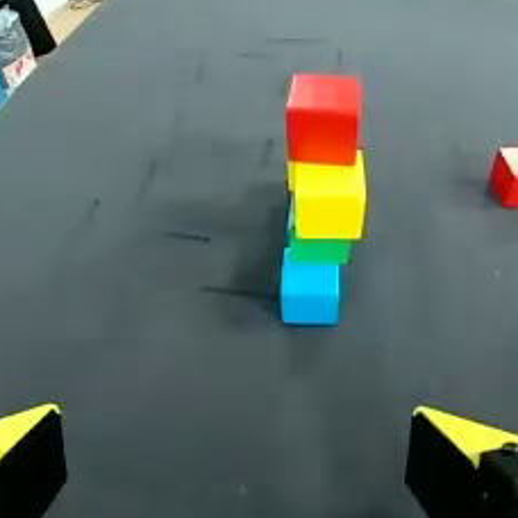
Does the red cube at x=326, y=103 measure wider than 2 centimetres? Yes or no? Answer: yes
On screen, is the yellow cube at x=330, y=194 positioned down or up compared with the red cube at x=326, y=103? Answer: down
